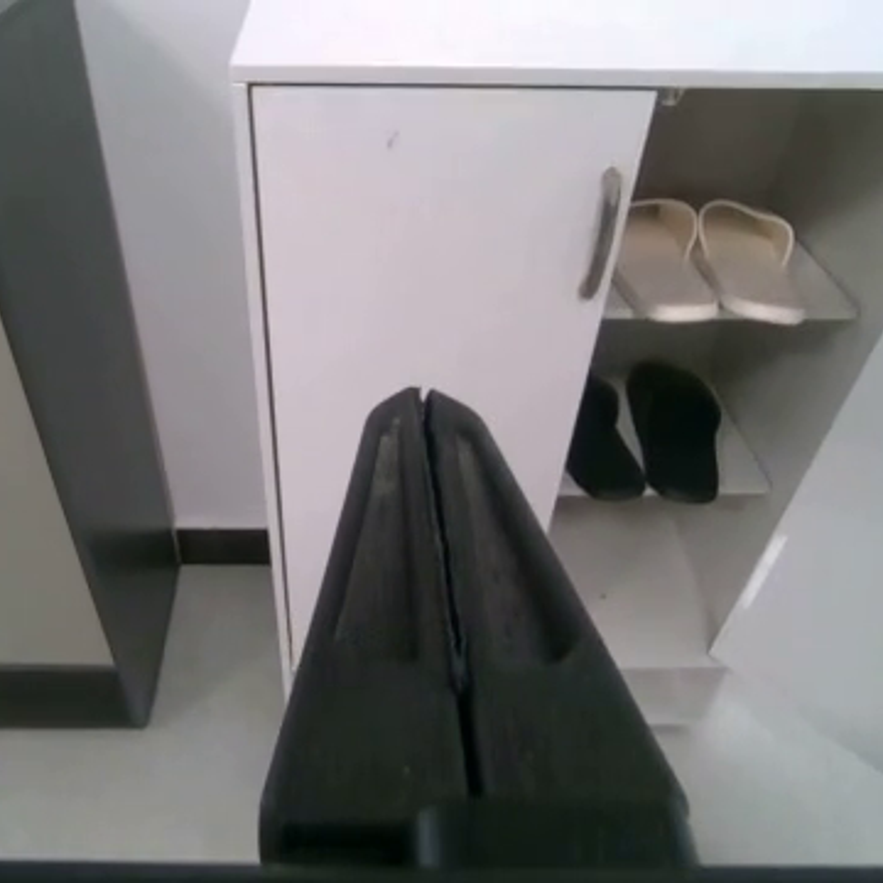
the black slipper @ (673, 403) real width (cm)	8
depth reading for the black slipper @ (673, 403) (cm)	87
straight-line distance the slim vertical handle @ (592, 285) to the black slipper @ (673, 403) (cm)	36
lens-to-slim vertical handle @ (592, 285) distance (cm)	57
